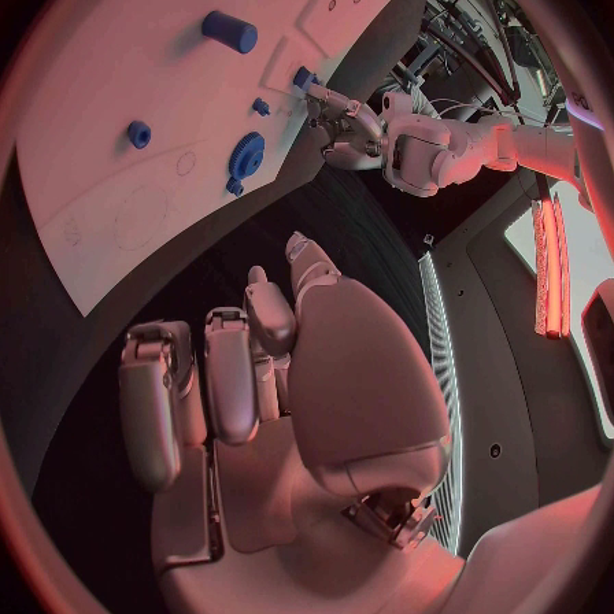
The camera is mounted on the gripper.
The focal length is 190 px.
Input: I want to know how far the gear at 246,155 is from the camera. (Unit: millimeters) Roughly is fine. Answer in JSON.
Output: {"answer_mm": 209}
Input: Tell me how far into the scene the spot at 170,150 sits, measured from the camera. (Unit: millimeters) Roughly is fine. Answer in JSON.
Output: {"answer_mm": 114}
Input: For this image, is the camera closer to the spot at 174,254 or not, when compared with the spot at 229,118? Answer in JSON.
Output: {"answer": false}
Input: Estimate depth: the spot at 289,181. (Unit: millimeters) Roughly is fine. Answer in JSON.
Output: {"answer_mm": 497}
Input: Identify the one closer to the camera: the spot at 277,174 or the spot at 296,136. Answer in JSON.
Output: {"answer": "spot at 296,136"}
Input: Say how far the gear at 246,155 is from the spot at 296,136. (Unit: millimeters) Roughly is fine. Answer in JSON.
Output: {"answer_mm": 166}
